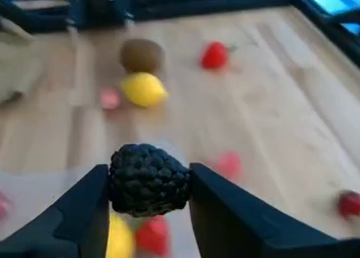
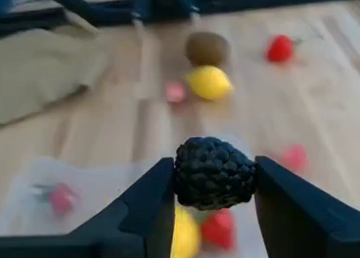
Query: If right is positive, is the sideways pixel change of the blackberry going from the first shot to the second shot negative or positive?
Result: positive
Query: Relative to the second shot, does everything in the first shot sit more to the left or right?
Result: left
